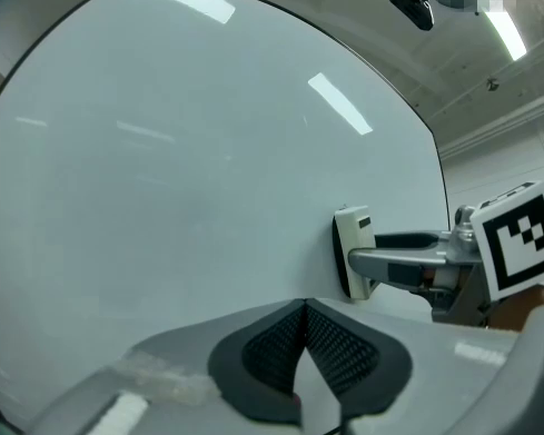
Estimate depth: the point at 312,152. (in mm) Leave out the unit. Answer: 208
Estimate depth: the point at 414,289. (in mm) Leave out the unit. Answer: 118
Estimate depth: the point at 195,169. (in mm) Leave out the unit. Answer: 157
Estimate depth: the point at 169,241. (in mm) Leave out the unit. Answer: 142
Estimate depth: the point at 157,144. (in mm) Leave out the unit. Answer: 146
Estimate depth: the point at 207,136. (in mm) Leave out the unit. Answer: 164
